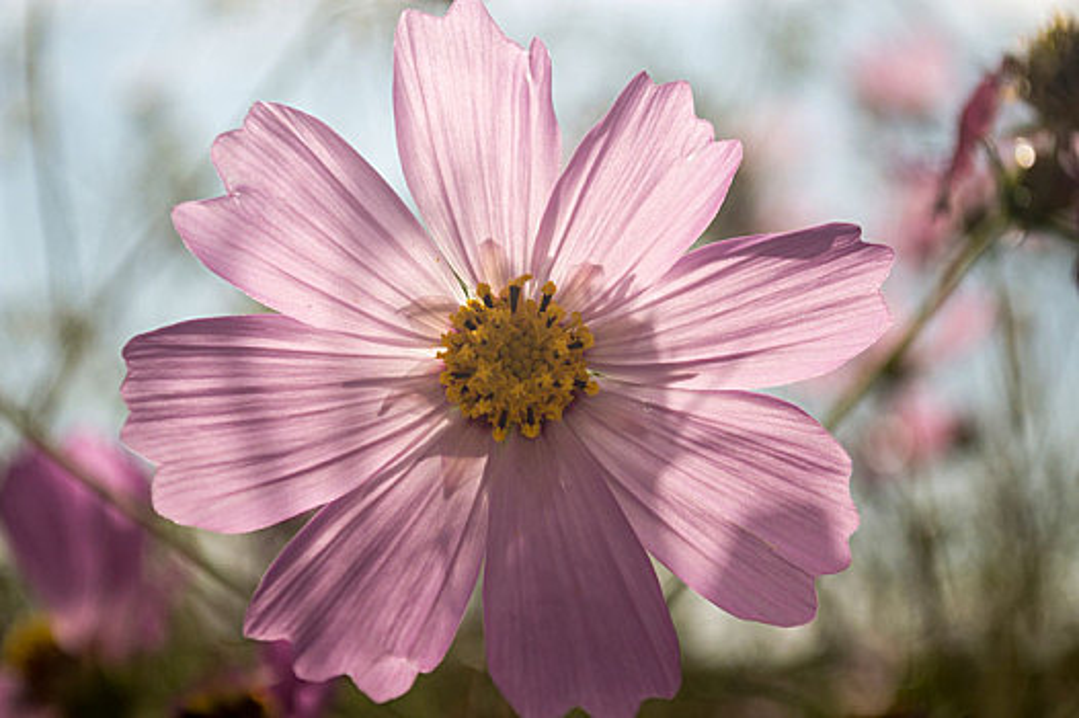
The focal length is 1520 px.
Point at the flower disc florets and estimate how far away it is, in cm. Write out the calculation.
Pixel: (515, 360)
Edges: (442, 345), (593, 380)
Size in the image = √((593 − 442)² + (380 − 345)²) = 155 px
Real size ≈ 1.5 cm
Depth = focal length × real size ÷ size in the image = 1520 × 1.5 ÷ 155 = 14.7 cm
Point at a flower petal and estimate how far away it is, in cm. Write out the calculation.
Pixel: (267, 417)
Edges: (124, 429), (444, 409)
Size in the image = √((444 − 124)² + (429 − 409)²) = 321 px
Real size ≈ 2.8 cm
Depth = focal length × real size ÷ size in the image = 1520 × 2.8 ÷ 321 = 13.3 cm
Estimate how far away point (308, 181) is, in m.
0.14
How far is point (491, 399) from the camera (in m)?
0.15
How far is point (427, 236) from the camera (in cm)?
14.5
